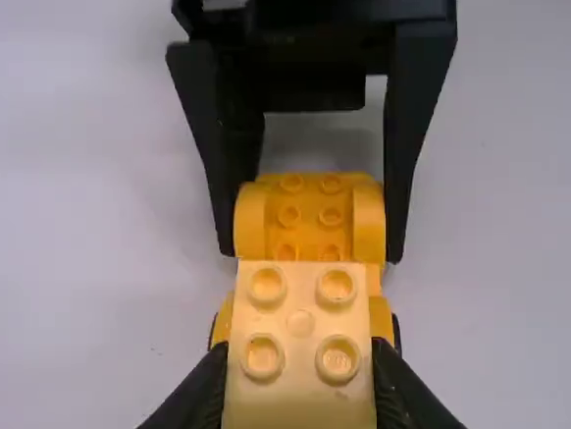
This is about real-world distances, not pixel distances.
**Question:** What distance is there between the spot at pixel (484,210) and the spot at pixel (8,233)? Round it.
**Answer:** Best guess: 0.22m.

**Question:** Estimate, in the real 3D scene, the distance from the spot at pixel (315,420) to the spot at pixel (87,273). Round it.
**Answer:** Somewhere around 0.13m.

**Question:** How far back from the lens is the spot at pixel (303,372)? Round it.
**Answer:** The depth is 0.08m.

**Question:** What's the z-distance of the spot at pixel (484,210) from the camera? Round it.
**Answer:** Close to 0.18m.

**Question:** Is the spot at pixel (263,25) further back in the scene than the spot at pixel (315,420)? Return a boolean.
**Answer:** true

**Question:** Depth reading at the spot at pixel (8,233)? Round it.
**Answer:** Roughly 0.18m.

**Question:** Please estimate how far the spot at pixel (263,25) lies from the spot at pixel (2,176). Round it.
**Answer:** Close to 0.16m.

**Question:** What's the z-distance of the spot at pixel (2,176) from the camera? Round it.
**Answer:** Close to 0.20m.

